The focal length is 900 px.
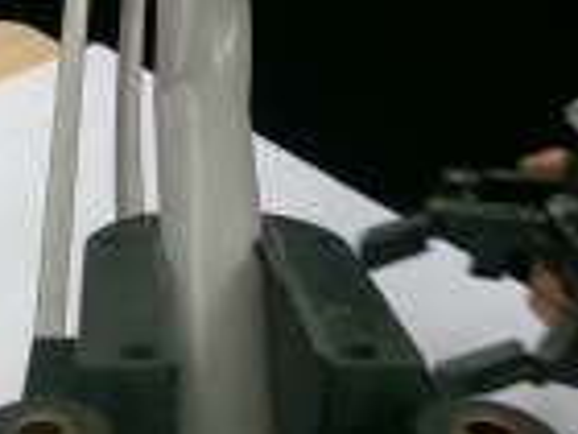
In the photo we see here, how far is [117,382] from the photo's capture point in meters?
0.08

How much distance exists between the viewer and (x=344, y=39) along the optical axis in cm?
120.2

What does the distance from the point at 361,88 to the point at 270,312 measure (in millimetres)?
1138

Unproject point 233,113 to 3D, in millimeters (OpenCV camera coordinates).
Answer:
(-8, -15, 127)

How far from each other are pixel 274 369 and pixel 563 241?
0.35 m

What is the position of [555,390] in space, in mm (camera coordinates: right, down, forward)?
(162, 108, 591)

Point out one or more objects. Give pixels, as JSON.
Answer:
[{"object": "hanger", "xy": [212, 353]}]

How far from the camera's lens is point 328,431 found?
0.259 feet

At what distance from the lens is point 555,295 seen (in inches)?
17.18

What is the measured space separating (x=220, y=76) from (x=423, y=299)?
0.50m

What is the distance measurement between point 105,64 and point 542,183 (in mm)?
403

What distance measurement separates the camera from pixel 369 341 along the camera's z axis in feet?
0.27

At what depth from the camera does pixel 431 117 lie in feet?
3.93

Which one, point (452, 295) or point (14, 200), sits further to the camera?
point (452, 295)

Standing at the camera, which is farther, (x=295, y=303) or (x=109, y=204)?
(x=109, y=204)

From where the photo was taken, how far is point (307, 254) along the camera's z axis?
10.0 centimetres

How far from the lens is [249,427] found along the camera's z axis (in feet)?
0.30

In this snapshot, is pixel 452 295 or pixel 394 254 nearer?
pixel 394 254
